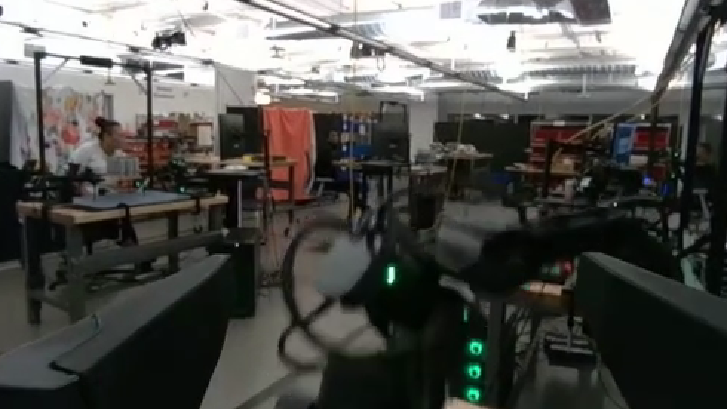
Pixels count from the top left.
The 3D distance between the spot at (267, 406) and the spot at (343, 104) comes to 4.04 metres.
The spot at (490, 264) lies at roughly 0.37 metres from the camera.
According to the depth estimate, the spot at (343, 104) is 5.80 metres from the camera.
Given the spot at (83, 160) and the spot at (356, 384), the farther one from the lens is the spot at (83, 160).
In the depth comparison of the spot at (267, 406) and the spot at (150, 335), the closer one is the spot at (150, 335).
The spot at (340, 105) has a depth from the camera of 5.81 metres.
